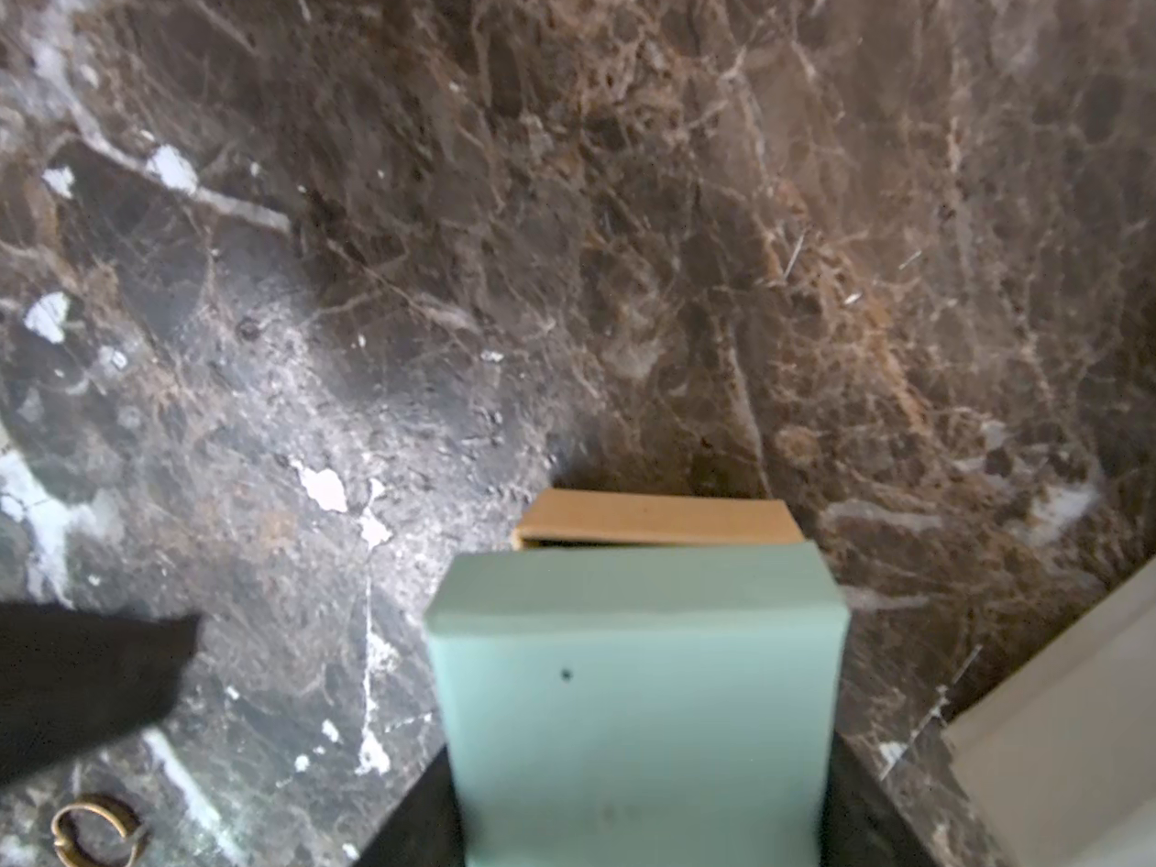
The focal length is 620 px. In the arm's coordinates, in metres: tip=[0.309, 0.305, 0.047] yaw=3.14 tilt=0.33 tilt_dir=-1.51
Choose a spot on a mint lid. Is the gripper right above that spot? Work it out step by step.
Mint lid: pixel (639, 627)
Spot straight below the gripper: (642, 765)
Gap right in the picture ≈ 0.000 m
Gap up in the picture ≈ 0.031 m
Picture right, in the arm's axes = (cos(yaw), sin(yaw)) = (cos(3.14), sin(3.14)) = (-1.000, 0.002)
Picture up, in the arm's axes = (-sin(yaw), cos(yaw)) = (-0.002, -1.000)
Move = gap right × picture right + gap up × picture up = 0.000 × (-1.000, 0.002) + 0.031 × (-0.002, -1.000) = (0.000, -0.031) m
New position = tip + move = (0.309, 0.305) + (0.000, -0.031) = (0.309, 0.274) m
Distance to move = √(0.000² + (-0.031)²) = 0.031 m
Lined up (within 0.02 m)? 0.031 ≥ 0.02, so no
